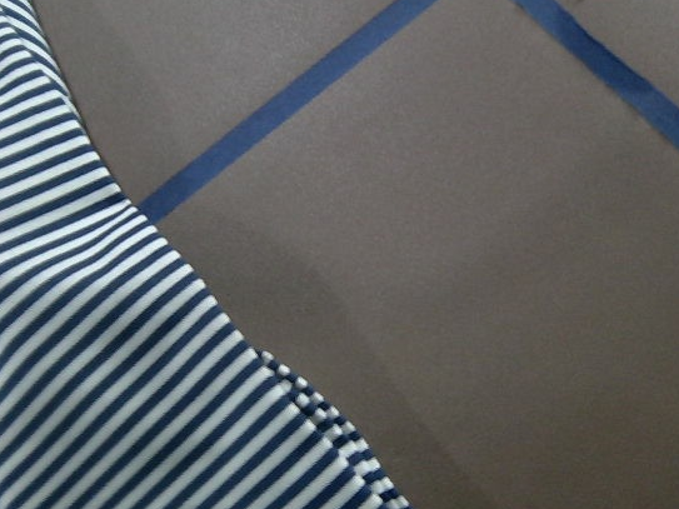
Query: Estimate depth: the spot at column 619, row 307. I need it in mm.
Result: 166
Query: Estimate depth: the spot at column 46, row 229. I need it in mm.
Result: 179
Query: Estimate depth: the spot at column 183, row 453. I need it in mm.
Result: 158
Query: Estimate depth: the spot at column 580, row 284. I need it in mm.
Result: 170
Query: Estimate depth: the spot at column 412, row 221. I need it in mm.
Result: 183
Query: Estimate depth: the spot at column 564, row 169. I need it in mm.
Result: 179
